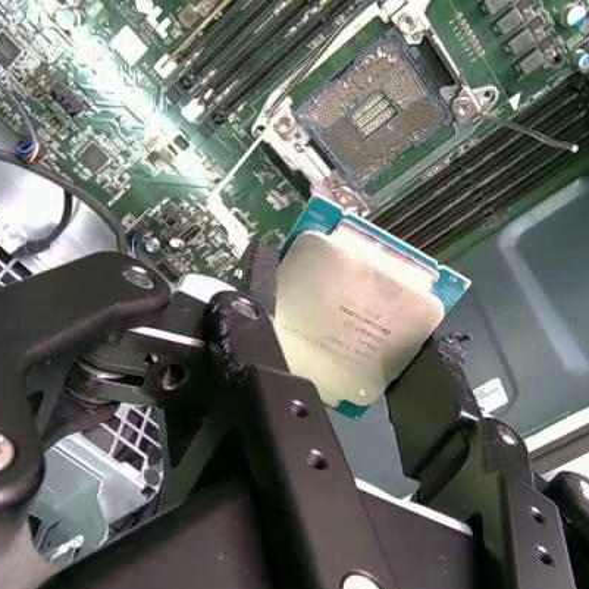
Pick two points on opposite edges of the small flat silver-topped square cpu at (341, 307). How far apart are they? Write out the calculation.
Actual size ≈ 4.2 cm
Edge pixels: (278, 270), (417, 353)
Size in the image = √((417 - 278)² + (353 - 270)²) = 162 px
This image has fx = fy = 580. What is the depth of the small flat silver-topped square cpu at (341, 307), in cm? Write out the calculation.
Depth = focal length × actual size / size in the image = 580 × 4.2 / 162 = 15.0 cm
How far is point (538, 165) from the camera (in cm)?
29.0
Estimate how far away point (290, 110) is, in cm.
27.4
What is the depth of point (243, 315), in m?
0.111
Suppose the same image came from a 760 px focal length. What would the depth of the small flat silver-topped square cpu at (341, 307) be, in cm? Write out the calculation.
Depth = focal length × actual size / size in the image = 760 × 4.2 / 162 = 19.7 cm
